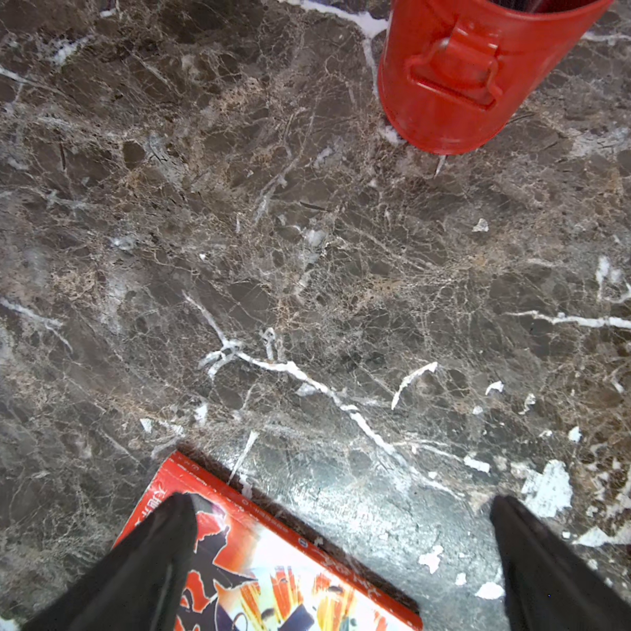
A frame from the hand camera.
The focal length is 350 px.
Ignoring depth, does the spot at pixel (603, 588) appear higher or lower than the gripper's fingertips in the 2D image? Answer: Lower.
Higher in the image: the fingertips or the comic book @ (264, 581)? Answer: The fingertips.
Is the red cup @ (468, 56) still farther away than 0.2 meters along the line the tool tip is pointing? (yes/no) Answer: No.
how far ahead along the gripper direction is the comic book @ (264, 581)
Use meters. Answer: 0.070 meters.
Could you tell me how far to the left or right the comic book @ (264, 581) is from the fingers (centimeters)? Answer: Left by 5.0 centimeters.
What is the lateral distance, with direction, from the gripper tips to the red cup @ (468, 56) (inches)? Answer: Right by 1.9 inches.
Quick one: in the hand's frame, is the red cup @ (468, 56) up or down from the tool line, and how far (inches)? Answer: Up by 4.3 inches.
